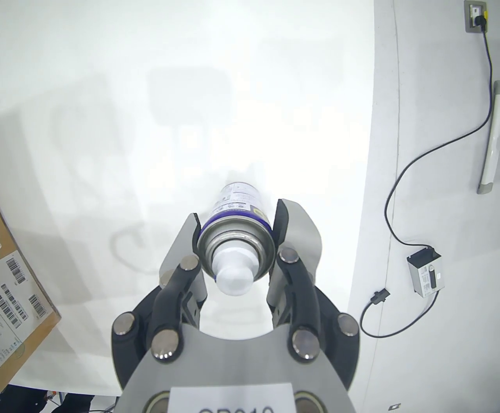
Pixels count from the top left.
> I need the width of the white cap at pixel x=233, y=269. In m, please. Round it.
roughly 0.02 m
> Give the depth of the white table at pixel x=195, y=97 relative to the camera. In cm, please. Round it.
roughly 16 cm
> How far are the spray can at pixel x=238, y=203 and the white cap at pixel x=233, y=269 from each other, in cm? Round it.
roughly 4 cm
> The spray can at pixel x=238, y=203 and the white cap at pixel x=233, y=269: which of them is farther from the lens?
the spray can
